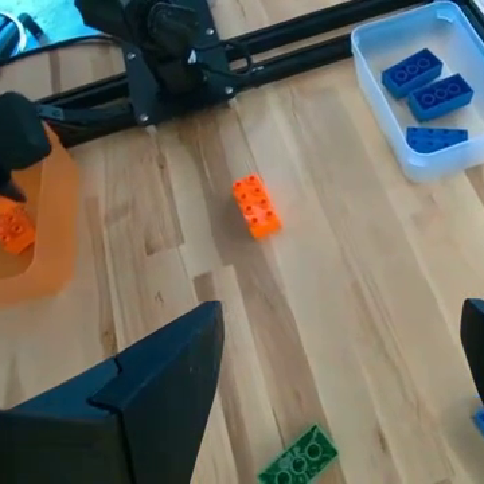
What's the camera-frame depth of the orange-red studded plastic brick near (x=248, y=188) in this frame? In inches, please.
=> 18.2
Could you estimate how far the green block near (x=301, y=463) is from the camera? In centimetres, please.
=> 35.7
